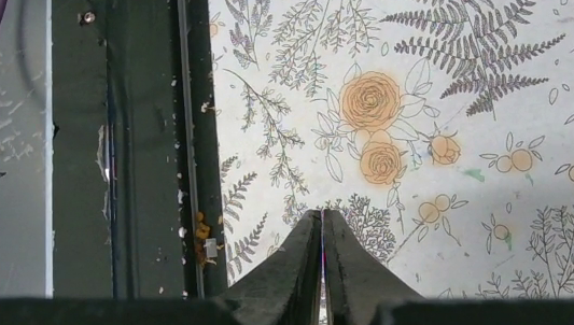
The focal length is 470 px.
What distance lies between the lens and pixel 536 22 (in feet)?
0.868

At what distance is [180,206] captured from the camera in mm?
343

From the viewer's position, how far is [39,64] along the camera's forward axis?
0.421 m

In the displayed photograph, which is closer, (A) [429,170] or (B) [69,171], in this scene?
(A) [429,170]

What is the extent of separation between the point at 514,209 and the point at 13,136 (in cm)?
40.2

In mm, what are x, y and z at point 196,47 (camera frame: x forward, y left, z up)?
(364, 69, 88)

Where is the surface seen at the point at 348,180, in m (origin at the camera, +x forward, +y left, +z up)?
(0.296, -0.039, -0.011)

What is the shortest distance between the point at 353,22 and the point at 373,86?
0.049 m

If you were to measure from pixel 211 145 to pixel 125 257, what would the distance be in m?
0.105

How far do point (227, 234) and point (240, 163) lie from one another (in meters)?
0.050

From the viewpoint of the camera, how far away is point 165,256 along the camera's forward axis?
1.117ft

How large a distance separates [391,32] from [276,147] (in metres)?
0.108

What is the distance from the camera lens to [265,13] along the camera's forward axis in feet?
1.118

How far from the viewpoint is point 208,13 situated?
14.27 inches

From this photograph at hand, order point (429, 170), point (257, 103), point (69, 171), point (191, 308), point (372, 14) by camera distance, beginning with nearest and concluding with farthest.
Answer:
point (191, 308) < point (429, 170) < point (372, 14) < point (257, 103) < point (69, 171)

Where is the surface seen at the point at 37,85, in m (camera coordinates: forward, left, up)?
(0.417, 0.215, 0.066)

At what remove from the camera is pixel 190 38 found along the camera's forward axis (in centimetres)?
36.8

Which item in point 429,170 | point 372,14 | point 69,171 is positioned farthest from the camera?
point 69,171

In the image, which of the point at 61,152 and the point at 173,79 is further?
the point at 61,152

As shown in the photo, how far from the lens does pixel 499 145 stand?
10.33 inches

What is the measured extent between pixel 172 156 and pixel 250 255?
0.318ft

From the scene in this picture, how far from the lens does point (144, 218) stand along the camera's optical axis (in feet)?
1.157

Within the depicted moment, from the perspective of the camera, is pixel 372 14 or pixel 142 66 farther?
pixel 142 66
